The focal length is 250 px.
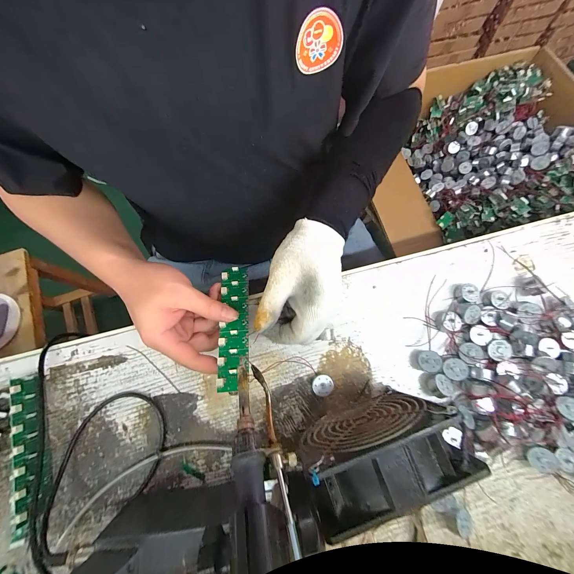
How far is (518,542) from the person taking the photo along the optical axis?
0.254 m

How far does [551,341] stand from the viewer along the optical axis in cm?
29.0

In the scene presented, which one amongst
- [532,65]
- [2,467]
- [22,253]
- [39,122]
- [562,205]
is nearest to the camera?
[39,122]

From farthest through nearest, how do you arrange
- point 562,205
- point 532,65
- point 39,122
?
point 532,65 > point 562,205 > point 39,122

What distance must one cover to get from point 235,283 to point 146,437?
19.7cm

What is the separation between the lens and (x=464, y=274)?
32.3 centimetres

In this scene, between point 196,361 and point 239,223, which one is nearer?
point 196,361

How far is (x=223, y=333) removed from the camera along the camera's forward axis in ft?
0.862

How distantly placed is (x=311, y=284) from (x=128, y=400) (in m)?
0.251

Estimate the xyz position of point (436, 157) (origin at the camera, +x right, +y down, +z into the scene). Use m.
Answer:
(0.333, -0.288, 0.554)

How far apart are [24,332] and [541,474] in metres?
0.965

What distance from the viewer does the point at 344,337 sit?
1.004ft

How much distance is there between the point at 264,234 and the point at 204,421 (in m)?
0.265

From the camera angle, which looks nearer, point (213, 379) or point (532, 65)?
point (213, 379)

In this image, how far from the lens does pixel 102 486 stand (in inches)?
10.33

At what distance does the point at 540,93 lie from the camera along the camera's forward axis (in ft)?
1.581

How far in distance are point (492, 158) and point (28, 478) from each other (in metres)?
0.837

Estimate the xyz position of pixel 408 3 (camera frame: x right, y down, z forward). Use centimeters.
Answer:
(8.9, -20.7, 18.2)

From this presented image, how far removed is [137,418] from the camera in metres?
0.282

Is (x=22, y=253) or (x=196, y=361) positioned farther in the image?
(x=22, y=253)

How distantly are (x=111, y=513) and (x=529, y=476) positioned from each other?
17.40 inches

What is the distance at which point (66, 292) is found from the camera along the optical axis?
35.61 inches

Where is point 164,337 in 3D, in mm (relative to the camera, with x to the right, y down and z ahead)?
(-116, 47, 236)
